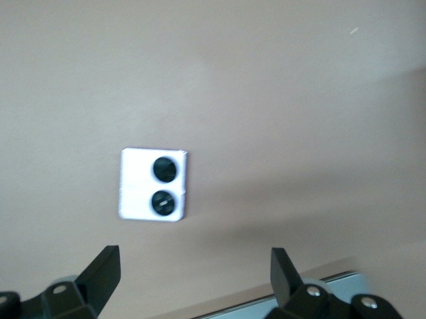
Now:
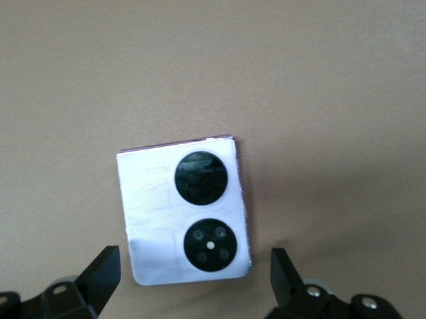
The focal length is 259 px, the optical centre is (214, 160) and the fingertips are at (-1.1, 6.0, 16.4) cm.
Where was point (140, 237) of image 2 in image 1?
[128, 194]
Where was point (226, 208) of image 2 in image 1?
[173, 186]
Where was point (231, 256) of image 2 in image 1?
[172, 211]
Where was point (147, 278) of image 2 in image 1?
[127, 214]
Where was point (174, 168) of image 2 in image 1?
[153, 162]
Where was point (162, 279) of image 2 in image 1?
[135, 216]
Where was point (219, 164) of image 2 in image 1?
[174, 165]
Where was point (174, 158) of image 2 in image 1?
[153, 157]
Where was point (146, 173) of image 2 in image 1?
[137, 162]
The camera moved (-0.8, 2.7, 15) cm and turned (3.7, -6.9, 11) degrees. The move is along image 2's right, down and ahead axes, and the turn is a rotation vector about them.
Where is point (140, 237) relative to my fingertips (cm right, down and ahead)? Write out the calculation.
In image 1: (128, 194)
Lens distortion: small
Corrected for the turn = (128, 194) rotated by (-3.7, 6.9, -11) degrees = (170, 222)
Parallax in x = 170 − 140 = 30 px
Pixels from centre = 170 − 214 = -44 px
Depth = (focal length × move right − pixels from centre × move ahead) / parallax = (259 × (-0.8) − (-44) × 15) / 30 = (-207.2 − (-660)) / 30 = 452.8 / 30 = 15.1 cm
Right of the camera = (x − centre x) × depth / focal length = (140 − 214) × 15.1 / 259 = -4.3 cm
Down from the camera = (y − centre y) × depth / focal length = (237 − 160) × 15.1 / 259 = 4.5 cm
Offset = (right, down, depth) − fingertips = (-4.3, 4.5, 15.1) − (-1.1, 6.0, 16.4) = (-3.2, -1.5, -1.3) cm
Between the fingers? maybe
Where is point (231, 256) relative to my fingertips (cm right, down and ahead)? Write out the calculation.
In image 1: (172, 211)
Lens distortion: small
Corrected for the turn = (172, 211) rotated by (-3.7, 6.9, -11) degrees = (215, 232)
Parallax in y = 232 − 256 = -24 px
Pixels from centre = 232 − 160 = 72 px
Depth = (focal length × move down − pixels from centre × move ahead) / parallax = (259 × 2.7 − 72 × 15) / (-24) = (699.3 − 1080) / (-24) = -380.7 / (-24) = 15.9 cm
Right of the camera = (x − centre x) × depth / focal length = (231 − 214) × 15.9 / 259 = 1.0 cm
Down from the camera = (y − centre y) × depth / focal length = (256 − 160) × 15.9 / 259 = 5.9 cm
Offset = (right, down, depth) − fingertips = (1.0, 5.9, 15.9) − (-1.1, 6.0, 16.4) = (2.1, -0.1, -0.5) cm
Between the fingers? maybe
